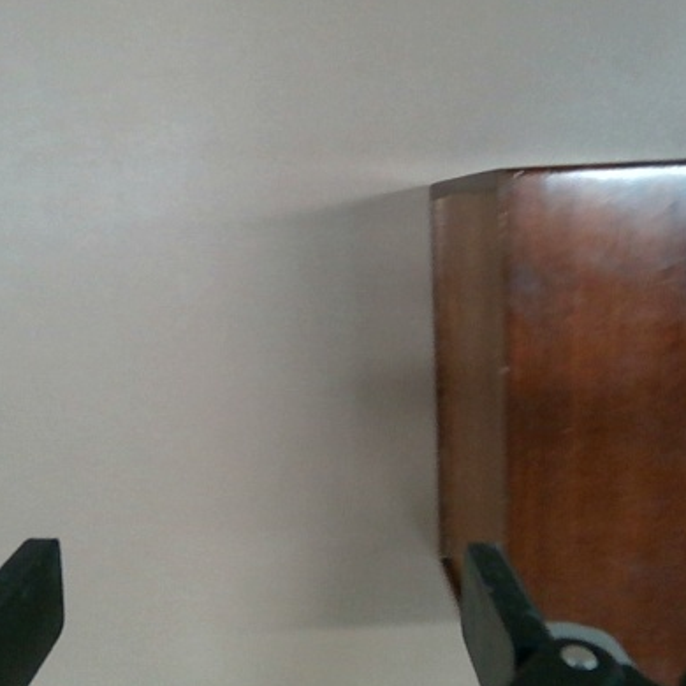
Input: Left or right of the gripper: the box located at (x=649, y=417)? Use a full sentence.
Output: In the photo, the box located at (x=649, y=417) is found to the right of the gripper.
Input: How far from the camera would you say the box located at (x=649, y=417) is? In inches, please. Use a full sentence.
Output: The box located at (x=649, y=417) appears at a camera distance of 15.5 inches.
